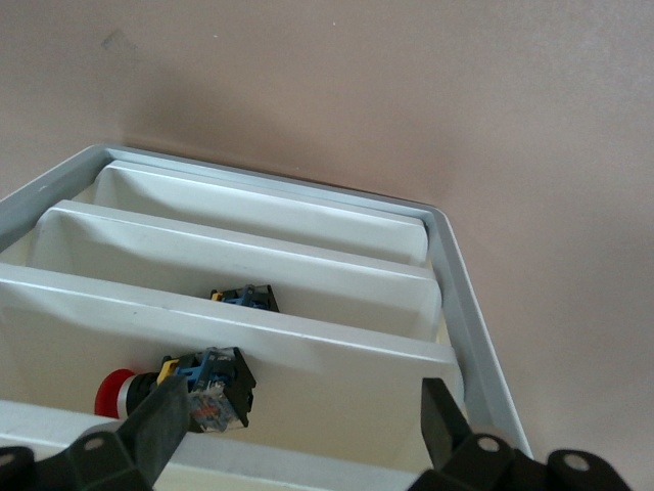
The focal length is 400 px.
Q1. depth of the surface at (x=319, y=100)
No need to be exact. Use a full sentence.
A1. From the viewpoint of this photo, the surface at (x=319, y=100) is 29 cm away.

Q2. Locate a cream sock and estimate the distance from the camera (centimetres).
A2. No cream sock in view, so I can't say.

